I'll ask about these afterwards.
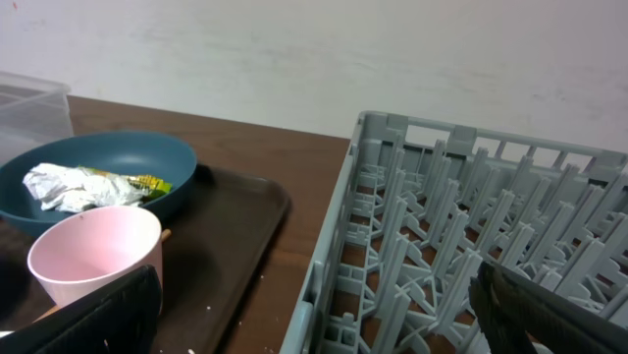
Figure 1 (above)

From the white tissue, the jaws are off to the right as seen in the photo.
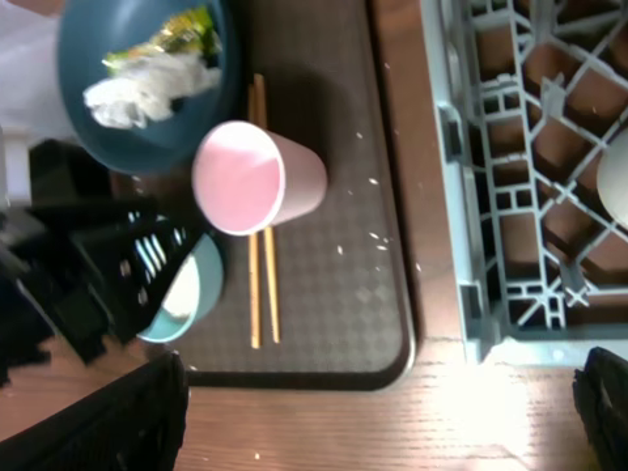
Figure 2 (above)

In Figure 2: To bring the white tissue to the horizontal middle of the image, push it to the right.
